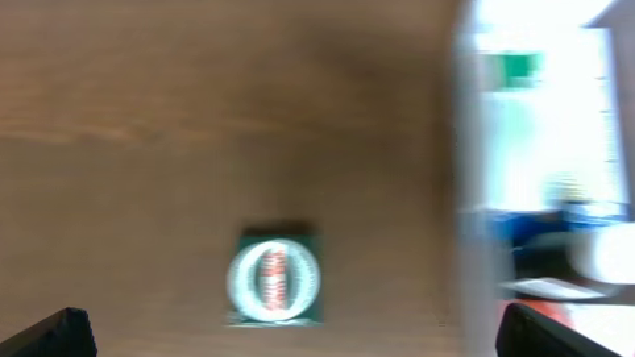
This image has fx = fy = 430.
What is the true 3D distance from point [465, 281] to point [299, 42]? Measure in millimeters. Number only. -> 244
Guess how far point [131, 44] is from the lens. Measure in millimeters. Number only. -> 385
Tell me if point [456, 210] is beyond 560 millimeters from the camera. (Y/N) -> N
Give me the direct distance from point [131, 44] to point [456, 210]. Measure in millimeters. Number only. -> 322
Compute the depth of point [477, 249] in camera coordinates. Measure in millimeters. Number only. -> 334
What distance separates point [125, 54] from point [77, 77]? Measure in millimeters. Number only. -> 49
